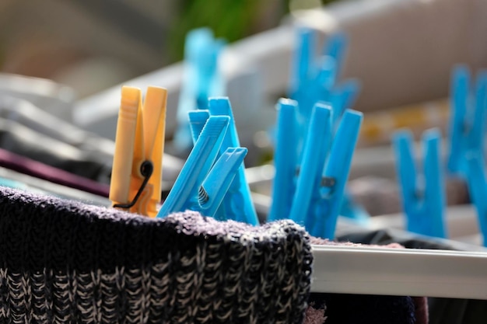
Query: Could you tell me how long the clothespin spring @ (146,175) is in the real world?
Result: roughly 0.9 inches
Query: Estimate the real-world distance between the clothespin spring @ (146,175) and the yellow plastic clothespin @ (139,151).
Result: roughly 0.4 inches
